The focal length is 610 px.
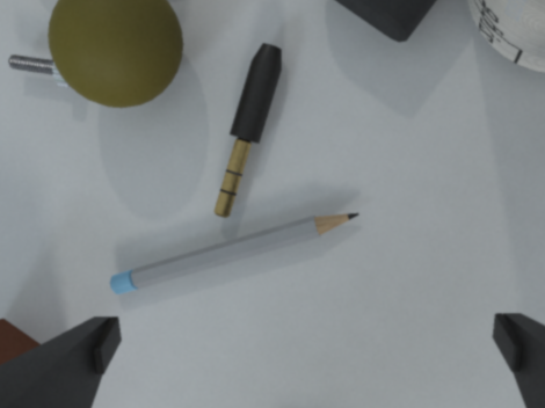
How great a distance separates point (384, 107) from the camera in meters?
0.221

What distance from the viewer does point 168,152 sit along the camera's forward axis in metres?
0.243

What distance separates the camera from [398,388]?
21.7 cm

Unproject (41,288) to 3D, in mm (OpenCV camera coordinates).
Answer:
(-96, 35, 257)

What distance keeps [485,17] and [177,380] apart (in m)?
0.171

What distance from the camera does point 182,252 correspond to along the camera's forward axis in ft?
0.788

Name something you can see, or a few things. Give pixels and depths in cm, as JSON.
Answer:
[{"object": "pencil", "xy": [226, 252], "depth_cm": 22.7}, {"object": "plug", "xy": [249, 119], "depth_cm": 22.2}, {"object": "bolt", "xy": [37, 67], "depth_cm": 24.8}, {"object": "ball", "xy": [115, 39], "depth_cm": 20.2}]

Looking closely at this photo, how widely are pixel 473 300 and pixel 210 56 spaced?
5.27 inches

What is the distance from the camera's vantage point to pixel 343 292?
8.78 inches

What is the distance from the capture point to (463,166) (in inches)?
8.40

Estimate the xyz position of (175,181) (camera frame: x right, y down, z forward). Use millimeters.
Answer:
(-38, -9, 242)

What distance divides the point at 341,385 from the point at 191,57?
13.7 centimetres

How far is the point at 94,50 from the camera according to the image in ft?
0.663

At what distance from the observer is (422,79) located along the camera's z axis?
218 millimetres
